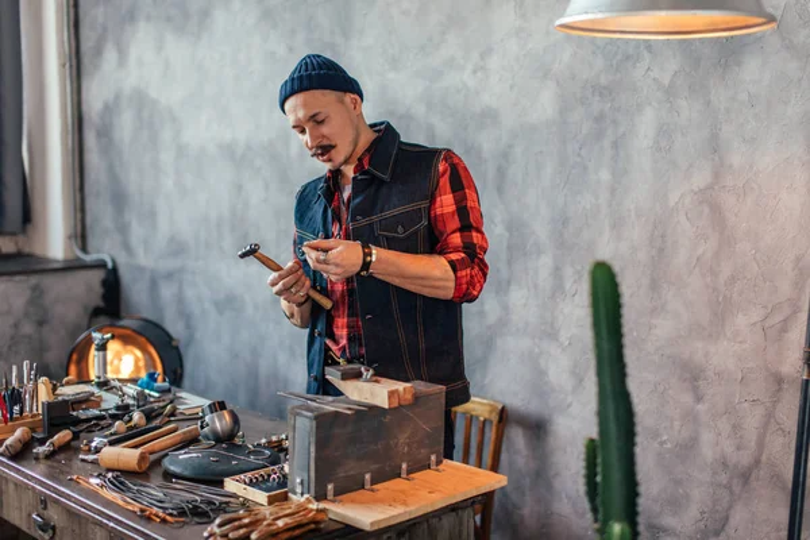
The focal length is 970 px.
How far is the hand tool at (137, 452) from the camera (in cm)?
262.7
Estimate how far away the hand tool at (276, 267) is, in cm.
264.8
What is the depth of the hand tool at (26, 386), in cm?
311.9
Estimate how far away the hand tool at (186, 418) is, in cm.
319.3
